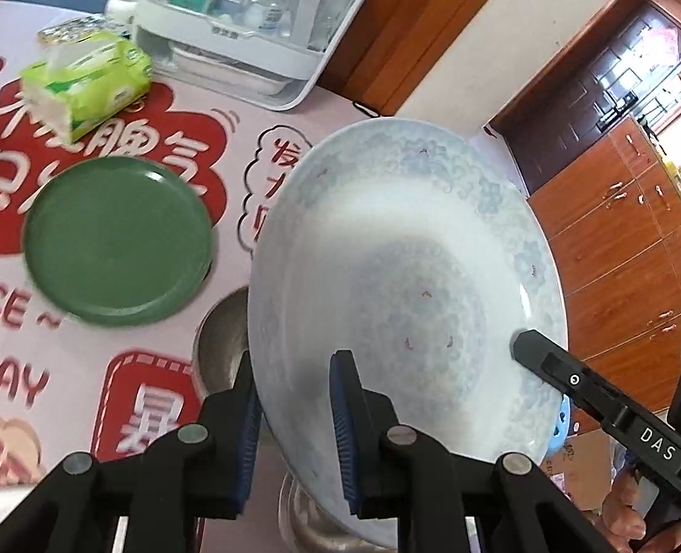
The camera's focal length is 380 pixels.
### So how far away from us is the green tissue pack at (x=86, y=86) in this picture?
About 281 millimeters

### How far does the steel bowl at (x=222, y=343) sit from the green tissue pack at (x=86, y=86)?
About 290 millimeters

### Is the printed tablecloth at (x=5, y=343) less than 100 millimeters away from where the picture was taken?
No

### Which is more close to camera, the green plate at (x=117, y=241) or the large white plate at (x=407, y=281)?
The large white plate

